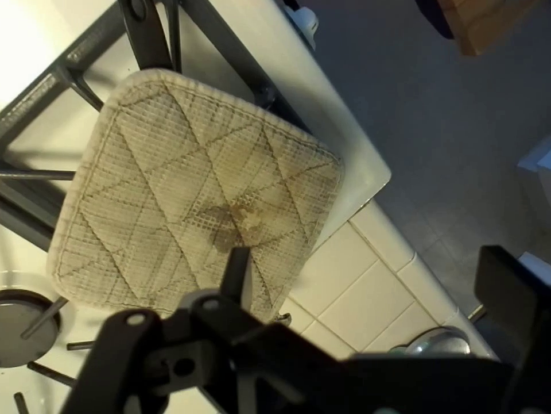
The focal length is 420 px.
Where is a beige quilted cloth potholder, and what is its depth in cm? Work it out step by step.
Position in the image: (204, 179)
Opposite edges: (79, 168), (305, 260)
Apparent size = sqrt((305 - 79)^2 + (260 - 168)^2) = 244 px
Physical size ≈ 19.1 cm
Distance from the camera = focal length * physical size / apparent size = 420 * 19.1 / 244 = 32.9 cm
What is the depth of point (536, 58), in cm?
166.9
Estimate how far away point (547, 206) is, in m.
1.900
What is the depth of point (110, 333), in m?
0.102
